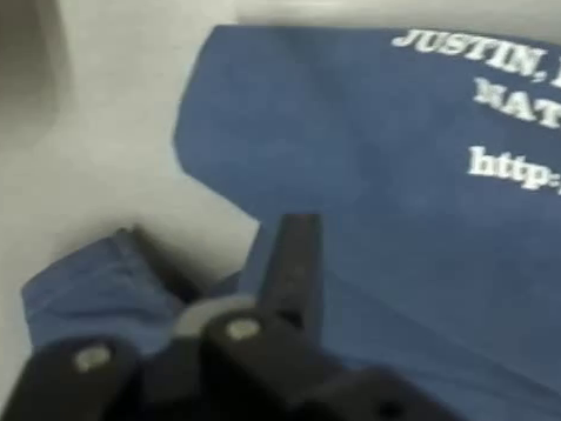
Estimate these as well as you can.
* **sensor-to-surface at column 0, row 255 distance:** 42.6 cm.
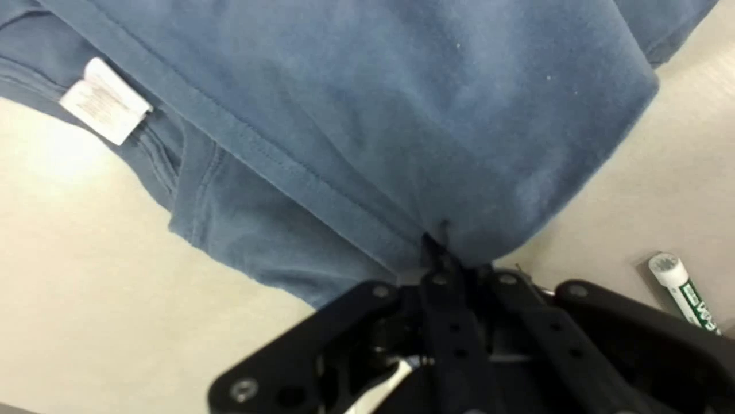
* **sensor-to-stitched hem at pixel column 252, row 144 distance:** 16.5 cm.
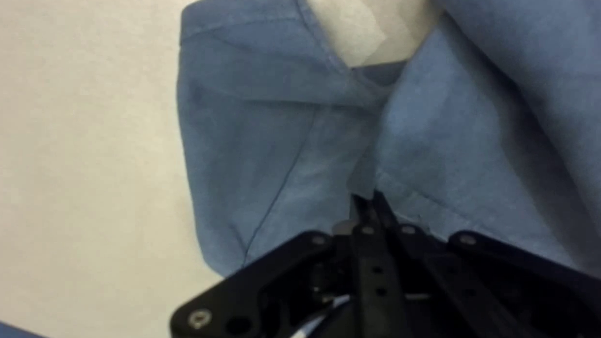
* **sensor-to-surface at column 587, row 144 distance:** 15.6 cm.
